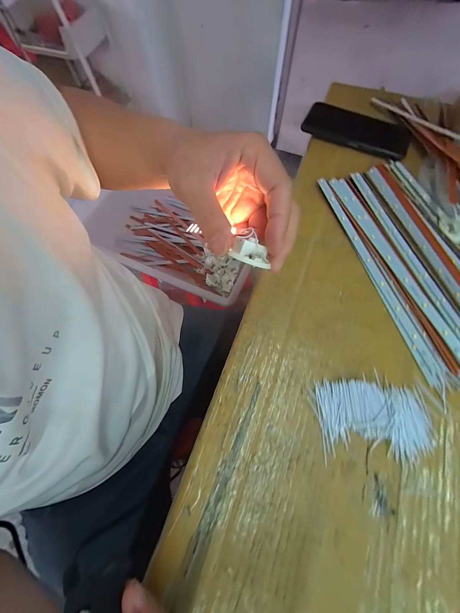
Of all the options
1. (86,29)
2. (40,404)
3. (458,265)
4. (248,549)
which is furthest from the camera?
(86,29)

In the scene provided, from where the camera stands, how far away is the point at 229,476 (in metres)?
0.205

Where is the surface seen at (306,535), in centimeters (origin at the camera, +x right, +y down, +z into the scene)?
(6.3, 18.8, 18.9)

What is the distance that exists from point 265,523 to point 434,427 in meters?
0.180

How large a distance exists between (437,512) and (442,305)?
197mm

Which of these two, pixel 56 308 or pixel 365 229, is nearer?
pixel 56 308

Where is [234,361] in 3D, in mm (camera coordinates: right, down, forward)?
(5, 58, 245)

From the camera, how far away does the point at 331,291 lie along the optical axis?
27.6cm

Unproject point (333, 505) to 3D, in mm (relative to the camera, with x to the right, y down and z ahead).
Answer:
(89, 170, 198)

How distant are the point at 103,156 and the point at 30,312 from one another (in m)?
0.198

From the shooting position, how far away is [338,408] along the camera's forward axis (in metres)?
0.221

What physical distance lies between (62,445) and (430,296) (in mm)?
418

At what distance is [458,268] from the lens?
0.274 m

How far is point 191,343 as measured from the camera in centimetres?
41.5

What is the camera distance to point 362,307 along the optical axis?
0.264 meters

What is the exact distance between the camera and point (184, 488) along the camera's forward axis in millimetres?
203

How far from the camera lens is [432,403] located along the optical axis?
229mm

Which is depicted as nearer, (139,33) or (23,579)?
(23,579)

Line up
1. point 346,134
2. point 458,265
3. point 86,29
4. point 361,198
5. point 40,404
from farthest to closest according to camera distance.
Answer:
point 86,29 → point 346,134 → point 361,198 → point 458,265 → point 40,404

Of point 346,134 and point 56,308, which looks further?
point 346,134

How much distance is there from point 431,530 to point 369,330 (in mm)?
173

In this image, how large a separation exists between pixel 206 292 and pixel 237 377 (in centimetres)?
33.4

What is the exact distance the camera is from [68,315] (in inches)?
8.11
